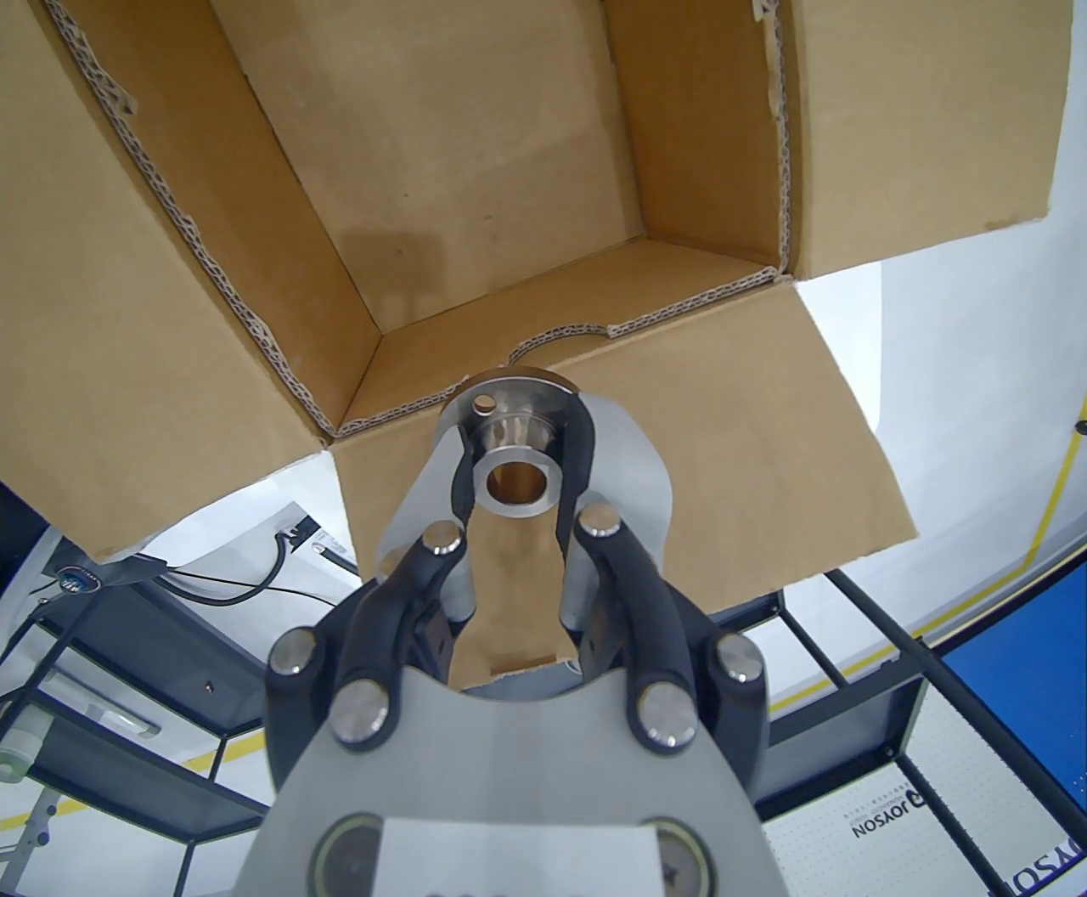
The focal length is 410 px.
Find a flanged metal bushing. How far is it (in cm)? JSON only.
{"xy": [512, 493], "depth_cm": 13.1}
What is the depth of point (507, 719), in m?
0.058
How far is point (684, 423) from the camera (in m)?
0.169
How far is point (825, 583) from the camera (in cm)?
163.2
